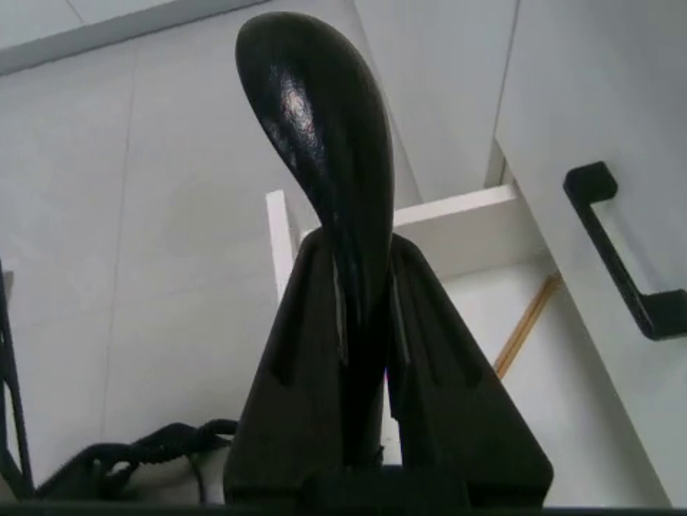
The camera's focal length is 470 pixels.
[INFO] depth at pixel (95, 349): 104.2 cm
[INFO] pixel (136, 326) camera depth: 104.8 cm
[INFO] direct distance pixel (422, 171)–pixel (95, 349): 82.0 cm
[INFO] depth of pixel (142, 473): 64.6 cm
